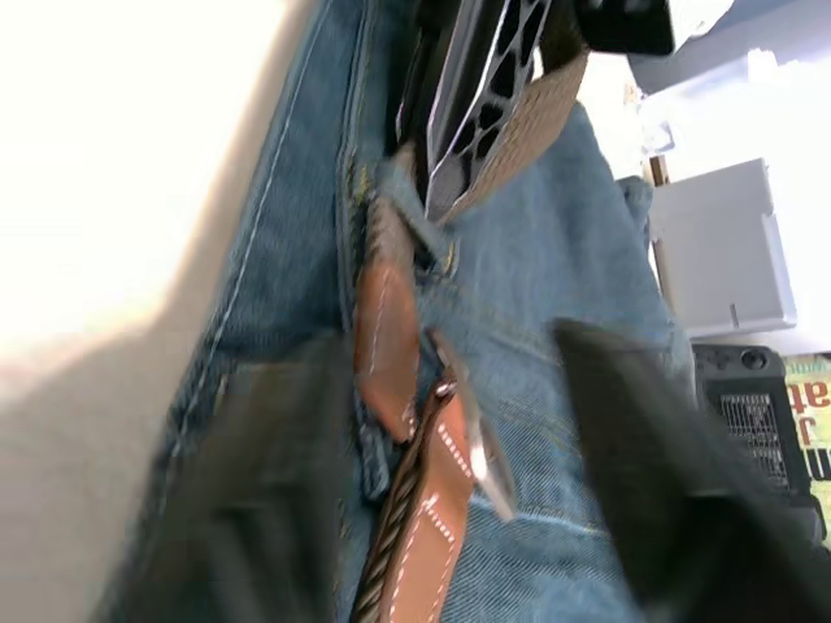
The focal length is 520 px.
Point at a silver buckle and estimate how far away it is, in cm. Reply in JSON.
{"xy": [488, 461], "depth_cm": 12.4}
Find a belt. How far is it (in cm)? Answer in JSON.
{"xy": [451, 454], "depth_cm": 11.7}
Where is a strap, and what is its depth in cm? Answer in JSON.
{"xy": [410, 563], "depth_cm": 10.3}
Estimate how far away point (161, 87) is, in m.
0.11
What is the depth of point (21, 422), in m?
0.08
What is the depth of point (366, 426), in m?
0.11
